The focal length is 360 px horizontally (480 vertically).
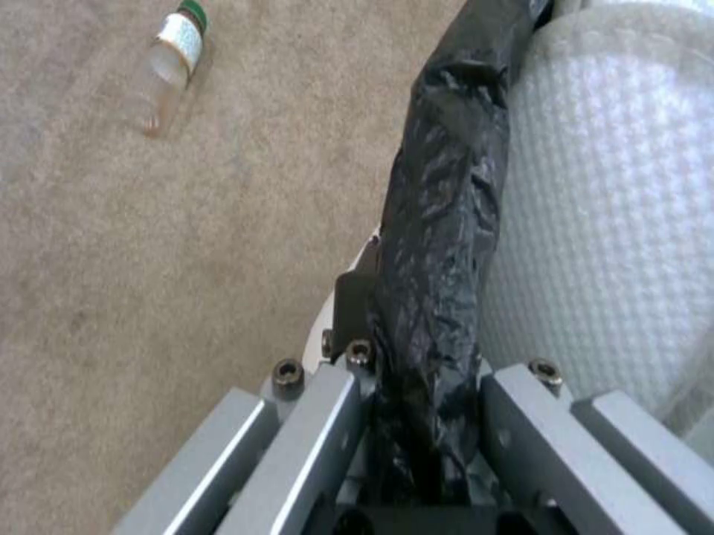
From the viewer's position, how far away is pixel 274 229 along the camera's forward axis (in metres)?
0.453

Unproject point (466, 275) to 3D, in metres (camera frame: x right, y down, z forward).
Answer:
(0.028, 0.001, 0.092)

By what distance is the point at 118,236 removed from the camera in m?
0.400

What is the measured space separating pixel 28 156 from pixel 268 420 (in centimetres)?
49.1

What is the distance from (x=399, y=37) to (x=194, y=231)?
1.488 feet

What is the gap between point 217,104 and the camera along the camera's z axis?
502 mm

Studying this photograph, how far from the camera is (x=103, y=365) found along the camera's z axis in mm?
351

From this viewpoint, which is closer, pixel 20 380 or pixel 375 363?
pixel 375 363

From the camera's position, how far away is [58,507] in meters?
0.304

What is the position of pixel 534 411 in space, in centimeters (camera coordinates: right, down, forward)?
(3.7, 2.2, 7.5)

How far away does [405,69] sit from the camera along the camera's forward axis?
628 millimetres

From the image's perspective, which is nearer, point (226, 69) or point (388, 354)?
point (388, 354)

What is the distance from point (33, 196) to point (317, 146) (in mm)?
329

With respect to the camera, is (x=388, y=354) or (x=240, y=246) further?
(x=240, y=246)

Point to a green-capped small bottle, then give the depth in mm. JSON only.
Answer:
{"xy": [173, 55], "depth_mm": 460}

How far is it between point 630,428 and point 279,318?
36.9 centimetres

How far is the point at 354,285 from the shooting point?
12.2 cm

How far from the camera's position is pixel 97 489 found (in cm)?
31.5
